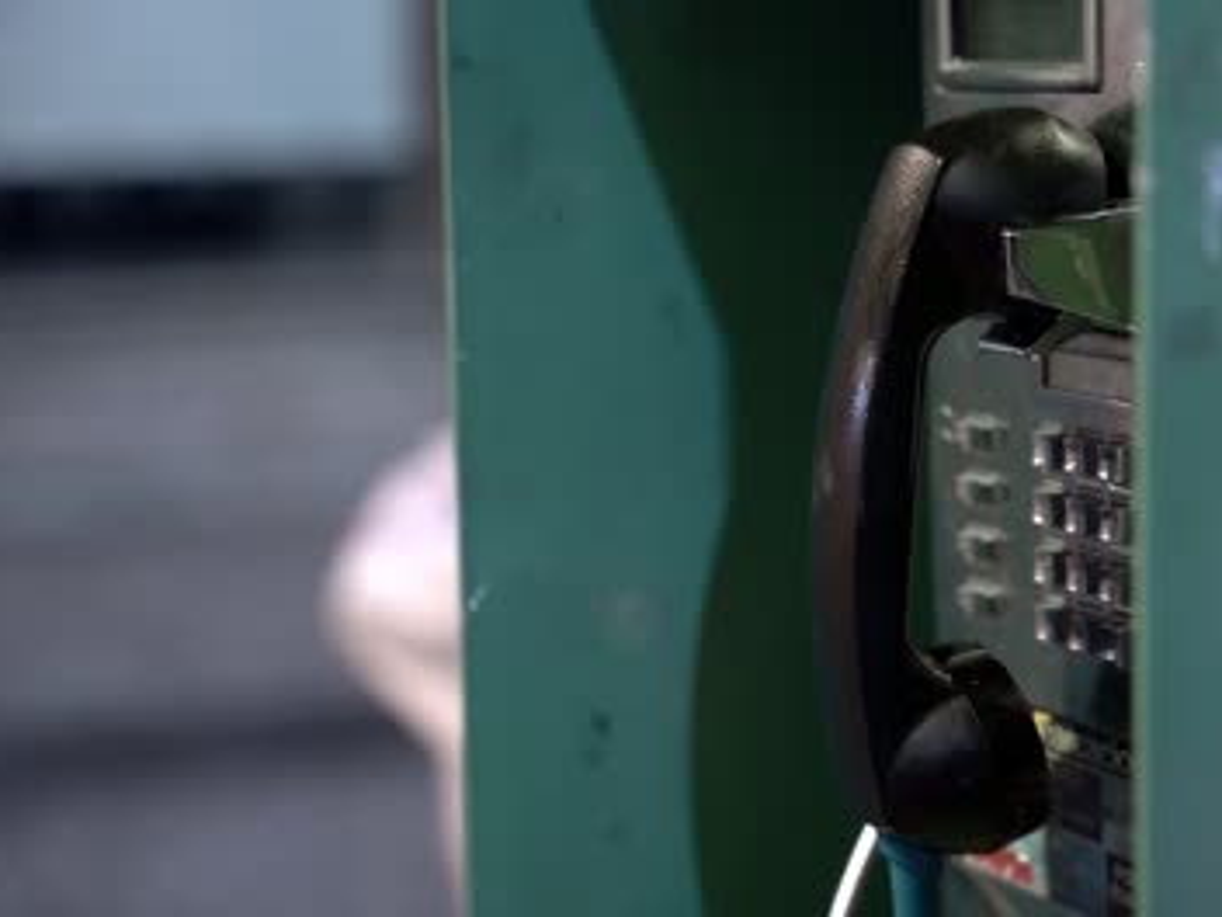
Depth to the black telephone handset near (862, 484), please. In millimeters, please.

1148mm

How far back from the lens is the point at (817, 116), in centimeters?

129.0cm

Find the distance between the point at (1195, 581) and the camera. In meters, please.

0.956m

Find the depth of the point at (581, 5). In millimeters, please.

1220mm

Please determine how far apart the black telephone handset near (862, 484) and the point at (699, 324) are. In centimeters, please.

14.2cm

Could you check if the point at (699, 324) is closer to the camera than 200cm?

Yep

